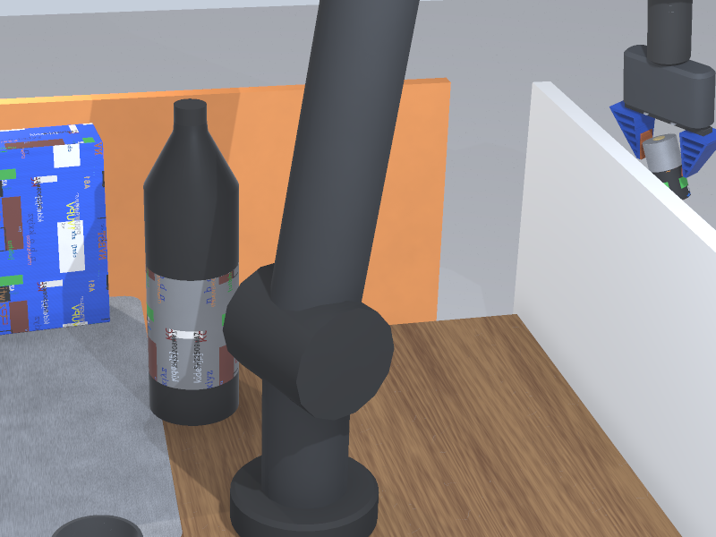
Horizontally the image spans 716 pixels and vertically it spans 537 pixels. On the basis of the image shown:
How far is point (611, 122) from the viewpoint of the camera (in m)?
4.96

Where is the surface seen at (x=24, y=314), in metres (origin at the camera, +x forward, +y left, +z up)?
(1.652, 0.354, -0.049)

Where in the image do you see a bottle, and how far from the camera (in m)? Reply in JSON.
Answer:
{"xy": [191, 273], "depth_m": 1.429}

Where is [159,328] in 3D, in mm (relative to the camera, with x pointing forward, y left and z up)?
(1465, 186, -56)

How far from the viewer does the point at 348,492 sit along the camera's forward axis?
1341 mm

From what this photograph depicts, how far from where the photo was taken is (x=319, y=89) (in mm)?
1194

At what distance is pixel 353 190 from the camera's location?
47.74 inches

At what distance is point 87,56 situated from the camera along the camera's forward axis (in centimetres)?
539.4

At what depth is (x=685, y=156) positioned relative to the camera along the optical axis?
1462 millimetres

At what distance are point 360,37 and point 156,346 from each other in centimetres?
43.9

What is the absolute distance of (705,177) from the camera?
14.931ft

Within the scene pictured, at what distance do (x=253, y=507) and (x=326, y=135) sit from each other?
1.090 ft

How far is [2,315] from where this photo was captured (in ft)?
5.39

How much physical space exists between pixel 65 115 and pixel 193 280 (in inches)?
20.64

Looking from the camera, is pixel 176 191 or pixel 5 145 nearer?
pixel 176 191

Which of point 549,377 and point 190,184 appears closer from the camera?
point 190,184

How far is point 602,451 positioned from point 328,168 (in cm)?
45.3

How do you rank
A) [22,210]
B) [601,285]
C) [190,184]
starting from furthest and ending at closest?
1. [22,210]
2. [601,285]
3. [190,184]
